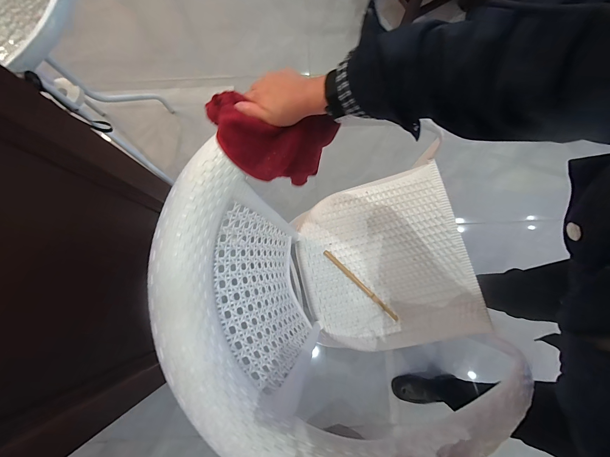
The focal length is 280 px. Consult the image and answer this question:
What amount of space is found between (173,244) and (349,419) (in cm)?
100.8

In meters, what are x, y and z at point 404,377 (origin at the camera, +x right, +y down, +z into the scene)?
(0.372, 0.556, 1.029)

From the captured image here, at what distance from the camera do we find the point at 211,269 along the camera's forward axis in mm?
426

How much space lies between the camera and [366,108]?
1.234 ft

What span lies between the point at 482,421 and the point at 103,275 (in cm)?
81.0

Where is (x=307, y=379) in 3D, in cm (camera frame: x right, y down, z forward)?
(1.0, 57.8, 105.8)

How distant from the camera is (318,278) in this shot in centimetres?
72.5

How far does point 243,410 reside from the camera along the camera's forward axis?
1.173 ft

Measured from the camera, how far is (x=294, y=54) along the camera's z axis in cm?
133.6

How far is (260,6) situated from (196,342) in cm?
152.0

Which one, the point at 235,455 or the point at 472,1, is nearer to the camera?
the point at 235,455

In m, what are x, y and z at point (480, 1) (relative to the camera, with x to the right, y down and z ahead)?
(0.839, -1.090, 1.320)

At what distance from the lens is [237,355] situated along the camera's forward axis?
1.346ft

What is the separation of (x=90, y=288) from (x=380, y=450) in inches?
26.21

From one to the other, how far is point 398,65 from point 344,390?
1.081 meters

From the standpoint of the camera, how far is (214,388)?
0.354 meters

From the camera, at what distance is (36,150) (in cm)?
42.8

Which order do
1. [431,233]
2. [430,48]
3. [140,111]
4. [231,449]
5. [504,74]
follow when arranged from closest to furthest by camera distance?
[504,74]
[430,48]
[231,449]
[431,233]
[140,111]

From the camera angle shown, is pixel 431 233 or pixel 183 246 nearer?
pixel 183 246

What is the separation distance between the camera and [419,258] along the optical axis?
0.726 m

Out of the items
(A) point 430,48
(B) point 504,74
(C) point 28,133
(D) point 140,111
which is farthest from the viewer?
(D) point 140,111

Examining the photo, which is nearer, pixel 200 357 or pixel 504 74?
pixel 504 74

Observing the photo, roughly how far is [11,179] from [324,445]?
29.72 inches
